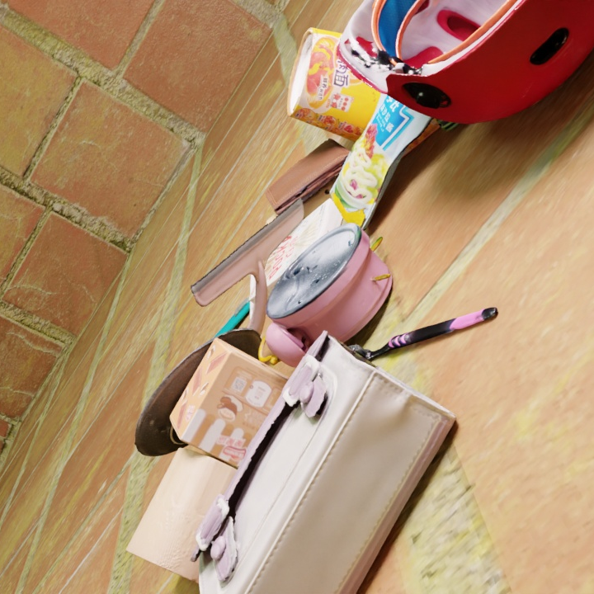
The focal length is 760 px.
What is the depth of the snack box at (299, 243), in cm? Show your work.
Endpoints: (265, 273), (337, 207)
Actual span ≈ 12.2 cm
Span in pixels = √((337 − 265)² + (273 − 207)²) = 98 px
Depth = focal length × actual span / span in pixels = 760 × 12.2 / 98 = 94.6 cm
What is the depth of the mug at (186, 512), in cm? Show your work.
Endpoints: (210, 456), (160, 566)
Actual span ≈ 11.6 cm
Span in pixels = √((210 − 160)² + (566 − 456)²) = 121 px
Depth = focal length × actual span / span in pixels = 760 × 11.6 / 121 = 72.9 cm
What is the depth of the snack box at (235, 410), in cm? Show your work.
Endpoints: (255, 357), (200, 451)
Actual span ≈ 10.5 cm
Span in pixels = √((255 − 200)² + (451 − 357)²) = 109 px
Depth = focal length × actual span / span in pixels = 760 × 10.5 / 109 = 73.2 cm
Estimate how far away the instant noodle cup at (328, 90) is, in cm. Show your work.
Endpoints: (339, 32), (304, 122)
Actual span ≈ 11.9 cm
Span in pixels = √((339 − 304)² + (122 − 32)²) = 97 px
Depth = focal length × actual span / span in pixels = 760 × 11.9 / 97 = 93.2 cm
